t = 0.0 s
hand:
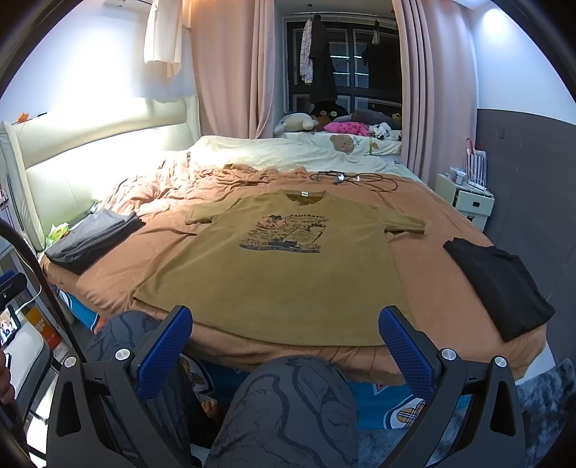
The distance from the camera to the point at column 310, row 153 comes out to 1219mm.
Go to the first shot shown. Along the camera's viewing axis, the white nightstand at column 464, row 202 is 1137mm out.
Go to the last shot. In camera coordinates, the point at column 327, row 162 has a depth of 1163mm.
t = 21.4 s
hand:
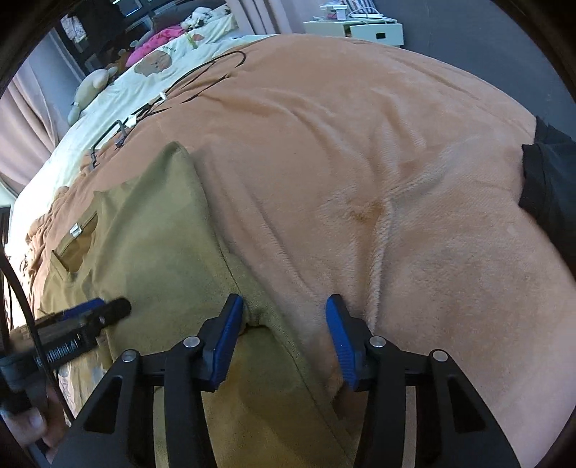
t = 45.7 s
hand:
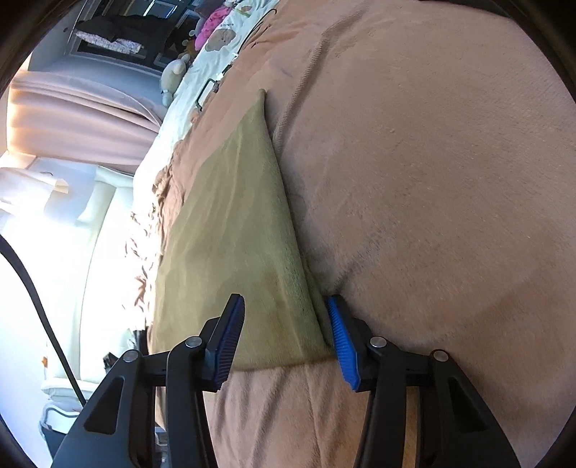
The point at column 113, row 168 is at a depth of 1479mm.
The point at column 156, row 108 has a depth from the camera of 1154mm.
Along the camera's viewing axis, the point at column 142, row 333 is 732mm out.
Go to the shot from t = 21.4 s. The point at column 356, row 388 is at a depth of 77mm.
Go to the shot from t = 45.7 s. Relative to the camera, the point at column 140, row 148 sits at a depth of 1410mm.
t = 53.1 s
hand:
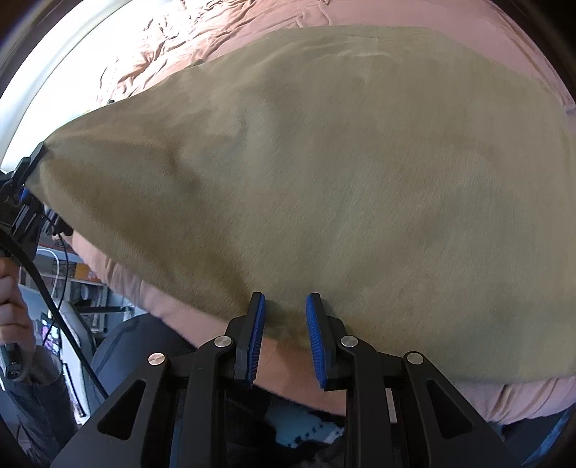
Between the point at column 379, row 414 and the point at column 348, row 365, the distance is 24mm.
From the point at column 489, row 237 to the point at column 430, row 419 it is 104mm.
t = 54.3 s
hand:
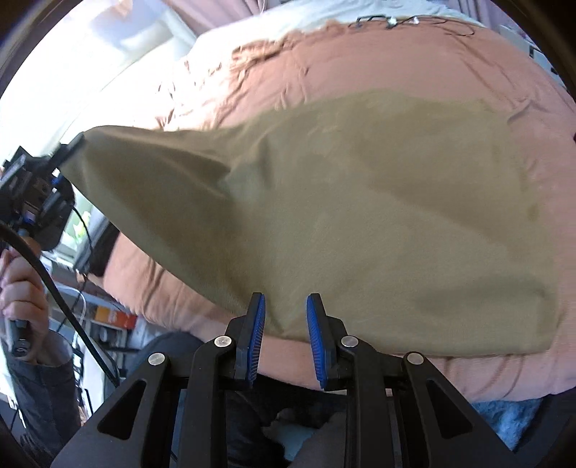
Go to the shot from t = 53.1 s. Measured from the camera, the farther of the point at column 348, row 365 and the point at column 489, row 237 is the point at column 489, row 237.
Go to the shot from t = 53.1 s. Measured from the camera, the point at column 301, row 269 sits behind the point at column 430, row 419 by 84mm.
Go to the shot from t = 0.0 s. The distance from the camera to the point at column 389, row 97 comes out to 2045mm.
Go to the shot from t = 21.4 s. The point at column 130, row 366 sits 69mm from the camera.
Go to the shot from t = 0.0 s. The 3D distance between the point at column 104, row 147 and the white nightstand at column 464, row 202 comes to 2082mm.
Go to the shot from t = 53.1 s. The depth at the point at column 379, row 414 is 46mm.
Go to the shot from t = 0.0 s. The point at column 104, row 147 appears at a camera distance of 824mm.
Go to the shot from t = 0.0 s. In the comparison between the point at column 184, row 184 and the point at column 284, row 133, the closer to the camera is the point at column 184, row 184.
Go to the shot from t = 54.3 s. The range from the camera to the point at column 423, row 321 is 170mm.
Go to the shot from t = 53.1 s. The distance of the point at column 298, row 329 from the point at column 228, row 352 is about 55mm.
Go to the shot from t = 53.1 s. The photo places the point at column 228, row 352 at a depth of 74mm.
